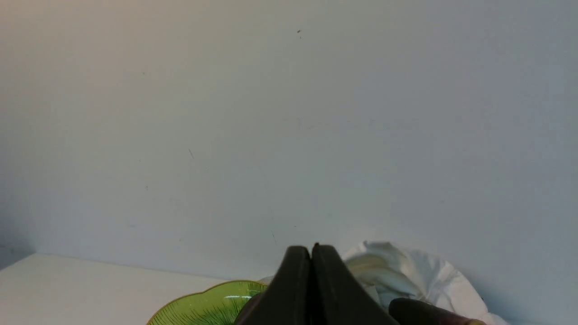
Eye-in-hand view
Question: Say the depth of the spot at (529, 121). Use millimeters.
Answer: 459

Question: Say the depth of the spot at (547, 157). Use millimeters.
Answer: 464

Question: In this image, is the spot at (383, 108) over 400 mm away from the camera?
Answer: yes

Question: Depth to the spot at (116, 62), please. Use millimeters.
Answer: 591

